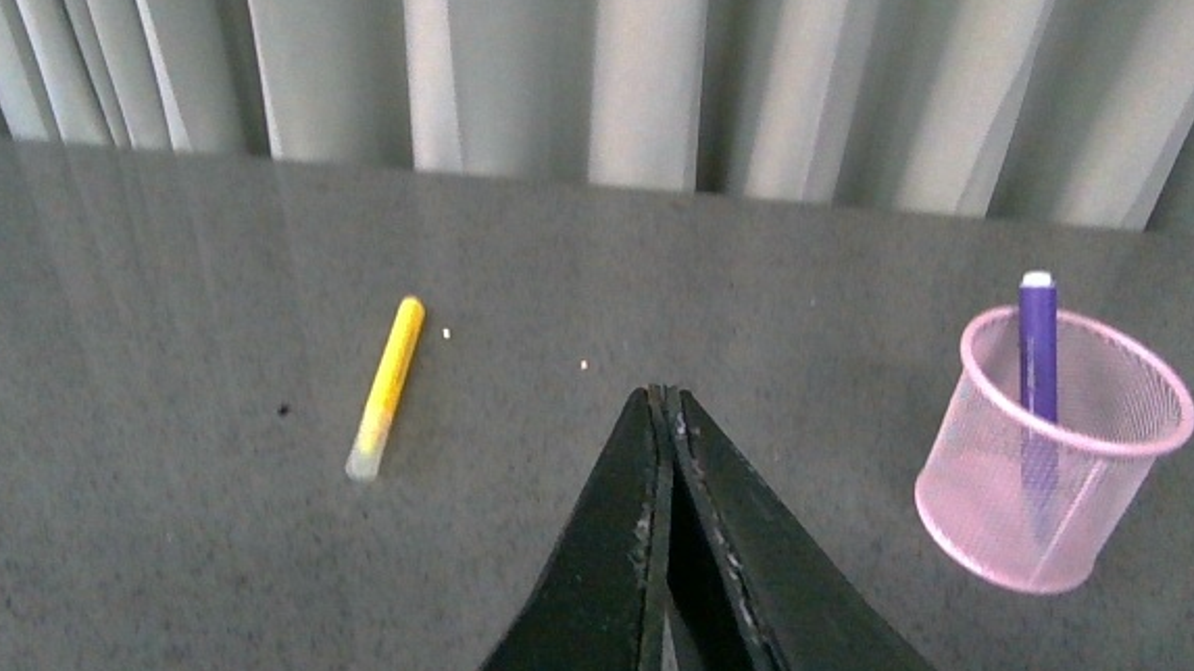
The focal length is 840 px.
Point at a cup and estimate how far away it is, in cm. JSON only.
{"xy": [1053, 453], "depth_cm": 32.1}
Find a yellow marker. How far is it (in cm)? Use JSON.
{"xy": [388, 386], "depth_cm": 44.4}
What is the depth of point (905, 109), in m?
0.656
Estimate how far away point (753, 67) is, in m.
0.630
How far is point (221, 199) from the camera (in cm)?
63.3
